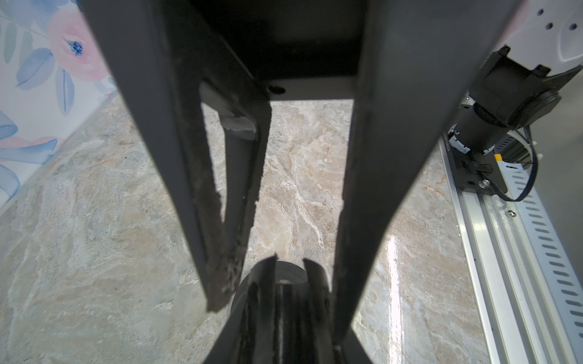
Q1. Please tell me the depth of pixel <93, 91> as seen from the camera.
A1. 45.9 centimeters

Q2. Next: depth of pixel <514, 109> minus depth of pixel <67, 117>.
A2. -15.2 centimeters

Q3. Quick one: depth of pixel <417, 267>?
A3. 26.8 centimeters

